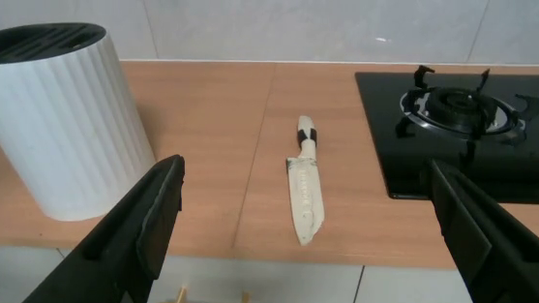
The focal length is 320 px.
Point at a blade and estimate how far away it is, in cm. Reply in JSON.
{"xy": [305, 187], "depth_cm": 41.8}
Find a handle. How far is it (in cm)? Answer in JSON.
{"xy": [307, 132], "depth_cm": 50.2}
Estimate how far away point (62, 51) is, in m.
0.31
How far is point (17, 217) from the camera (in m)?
0.40
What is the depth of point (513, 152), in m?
0.49
